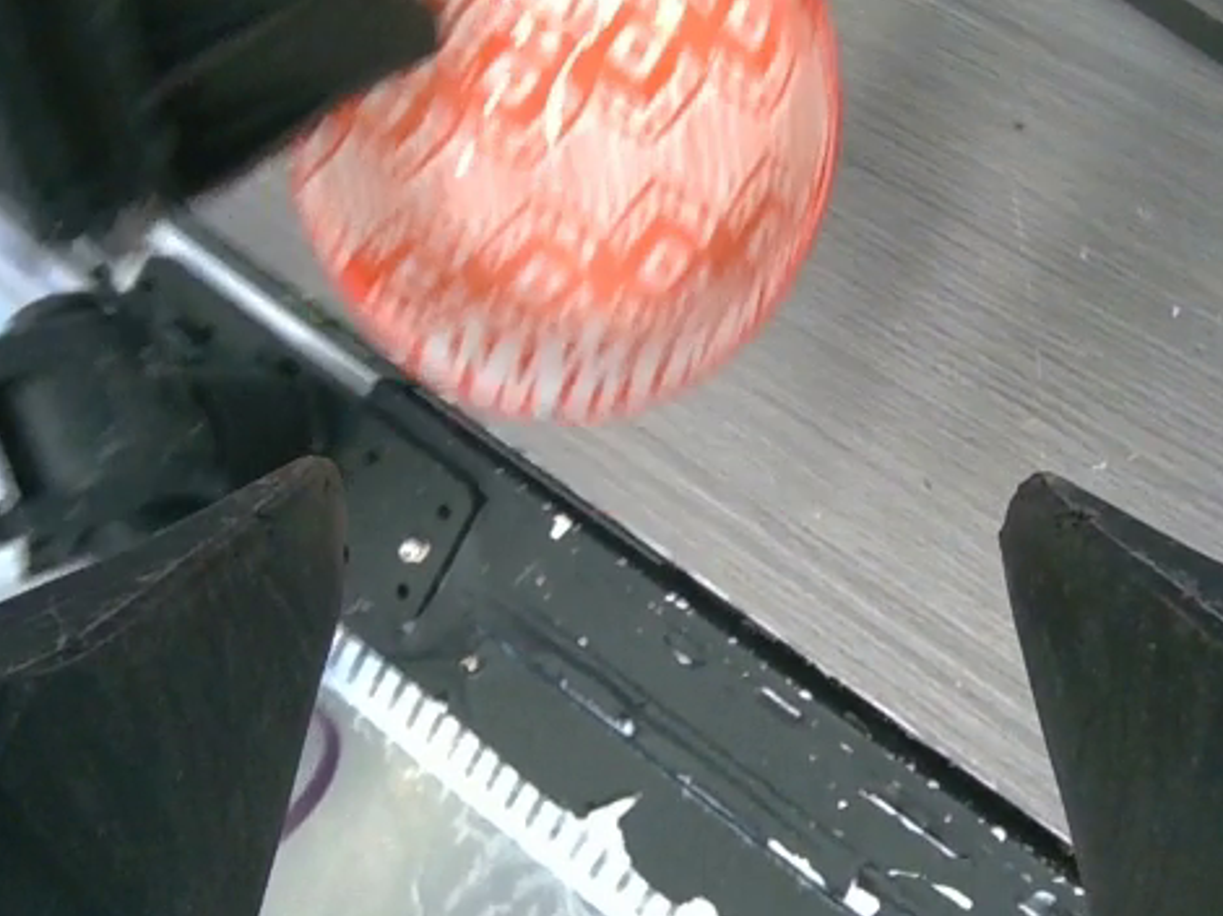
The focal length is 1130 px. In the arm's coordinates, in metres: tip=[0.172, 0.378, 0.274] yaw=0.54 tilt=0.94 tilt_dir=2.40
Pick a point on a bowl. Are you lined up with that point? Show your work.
Bowl: pixel (565, 188)
Going straight down, the gripper lands at: (952, 417)
Gap right in the picture ≈ -0.049 m
Gap up in the picture ≈ 0.053 m
Picture right, in the arm's axes = (cos(yaw), sin(yaw)) = (cos(0.54), sin(0.54)) = (0.858, 0.514)
Picture up, in the arm's axes = (-sin(yaw), cos(yaw)) = (-0.514, 0.858)
Move = gap right * picture right + gap up * picture up = -0.049 * (0.858, 0.514) + 0.053 * (-0.514, 0.858) = (-0.069, 0.020) m
Target = tip + move = (0.172, 0.378) + (-0.069, 0.020) = (0.103, 0.398) m
Length of the move = sqrt((-0.069)^2 + 0.020^2) = 0.072 m
Lined up (within 0.02 m)? 0.072 >= 0.02, so no
